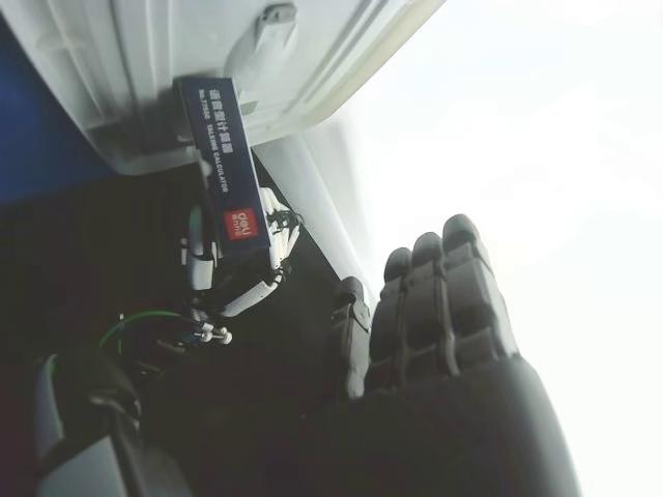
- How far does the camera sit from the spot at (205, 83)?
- About 221 mm
